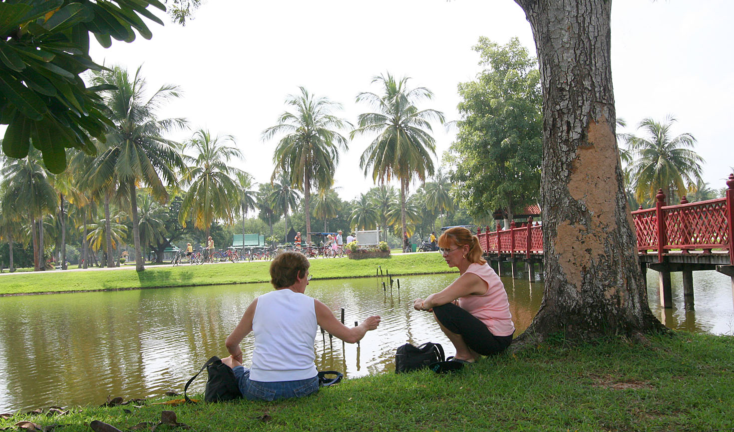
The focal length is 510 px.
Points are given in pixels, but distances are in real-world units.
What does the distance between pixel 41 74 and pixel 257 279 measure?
24095 millimetres

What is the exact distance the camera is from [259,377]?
3.71m

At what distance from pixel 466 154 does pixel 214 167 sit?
16084 mm

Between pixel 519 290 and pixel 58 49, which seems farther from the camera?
pixel 519 290

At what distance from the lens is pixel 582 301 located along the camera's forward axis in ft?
16.0

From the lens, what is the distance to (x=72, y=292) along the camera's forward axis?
2480cm

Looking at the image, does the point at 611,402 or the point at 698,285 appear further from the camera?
the point at 698,285

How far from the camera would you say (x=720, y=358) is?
429cm

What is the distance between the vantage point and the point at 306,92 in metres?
34.5

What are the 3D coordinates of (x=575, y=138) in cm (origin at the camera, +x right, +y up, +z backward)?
(204, 76, -503)

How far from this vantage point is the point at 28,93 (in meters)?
2.82

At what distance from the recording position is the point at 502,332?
14.8ft

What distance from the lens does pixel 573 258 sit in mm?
4941

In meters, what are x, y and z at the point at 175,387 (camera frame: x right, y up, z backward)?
(-2.53, -2.26, -6.77)

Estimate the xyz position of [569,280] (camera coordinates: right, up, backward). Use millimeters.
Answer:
(1959, -621, -4961)

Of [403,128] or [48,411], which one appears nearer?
[48,411]

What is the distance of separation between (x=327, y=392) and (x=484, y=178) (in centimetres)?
2275

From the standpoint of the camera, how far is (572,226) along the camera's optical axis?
195 inches

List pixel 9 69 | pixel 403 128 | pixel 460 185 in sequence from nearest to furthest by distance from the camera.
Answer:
pixel 9 69, pixel 460 185, pixel 403 128

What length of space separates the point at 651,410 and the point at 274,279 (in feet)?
8.65

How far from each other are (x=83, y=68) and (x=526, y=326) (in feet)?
28.8

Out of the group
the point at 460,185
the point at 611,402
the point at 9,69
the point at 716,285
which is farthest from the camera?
the point at 460,185

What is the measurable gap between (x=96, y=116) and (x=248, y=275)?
2472 centimetres
